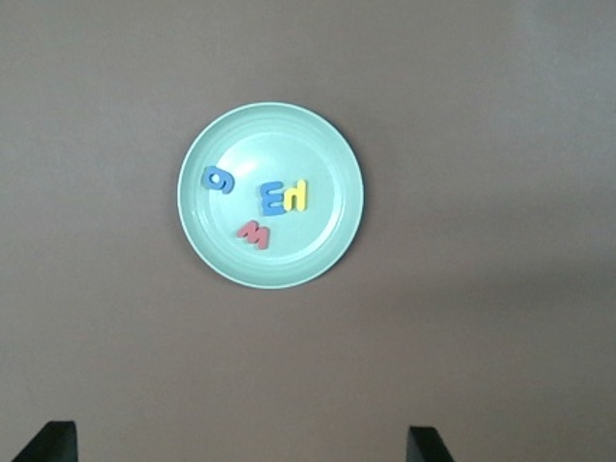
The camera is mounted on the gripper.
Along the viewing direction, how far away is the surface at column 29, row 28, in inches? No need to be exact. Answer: 24 inches
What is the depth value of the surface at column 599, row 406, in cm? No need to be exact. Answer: 65 centimetres
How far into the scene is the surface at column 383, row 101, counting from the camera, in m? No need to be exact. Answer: 0.61 metres
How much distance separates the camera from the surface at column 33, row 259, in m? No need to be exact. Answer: 0.63 metres
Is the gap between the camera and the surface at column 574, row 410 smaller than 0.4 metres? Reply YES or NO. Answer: NO
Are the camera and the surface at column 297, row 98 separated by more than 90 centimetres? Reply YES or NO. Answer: NO
